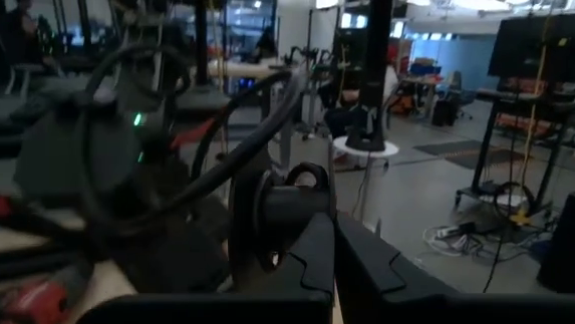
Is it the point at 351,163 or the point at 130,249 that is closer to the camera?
the point at 130,249

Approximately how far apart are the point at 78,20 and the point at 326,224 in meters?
4.90

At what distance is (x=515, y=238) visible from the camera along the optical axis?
221.7 centimetres

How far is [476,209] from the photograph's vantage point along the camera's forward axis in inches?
105.57

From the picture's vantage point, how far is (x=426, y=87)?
5290 millimetres

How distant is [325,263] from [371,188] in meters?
3.09

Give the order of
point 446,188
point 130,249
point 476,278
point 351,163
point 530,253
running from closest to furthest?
1. point 130,249
2. point 476,278
3. point 530,253
4. point 446,188
5. point 351,163

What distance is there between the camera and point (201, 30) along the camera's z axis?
1.38 m

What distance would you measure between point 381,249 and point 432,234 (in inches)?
97.81

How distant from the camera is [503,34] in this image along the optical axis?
2.38 meters

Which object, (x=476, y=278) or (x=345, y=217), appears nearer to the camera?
(x=345, y=217)

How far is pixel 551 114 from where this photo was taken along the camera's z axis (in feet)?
7.22

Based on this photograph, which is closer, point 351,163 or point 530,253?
point 530,253

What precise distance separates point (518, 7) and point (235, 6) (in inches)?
162.74

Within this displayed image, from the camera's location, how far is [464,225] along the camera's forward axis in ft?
7.68

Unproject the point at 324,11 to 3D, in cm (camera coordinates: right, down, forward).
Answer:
(56.9, -228.3, 496.7)

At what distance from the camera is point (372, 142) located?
1941 mm

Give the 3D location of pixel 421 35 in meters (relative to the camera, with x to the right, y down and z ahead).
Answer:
(2.174, -2.040, 5.191)

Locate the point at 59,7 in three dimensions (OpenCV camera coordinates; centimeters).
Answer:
(-264.3, -179.4, 392.6)

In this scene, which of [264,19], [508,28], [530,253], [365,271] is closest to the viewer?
[365,271]

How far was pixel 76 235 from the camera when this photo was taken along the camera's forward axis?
58.2 cm

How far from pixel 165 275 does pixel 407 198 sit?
9.474 ft

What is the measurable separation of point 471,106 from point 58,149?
5825 mm
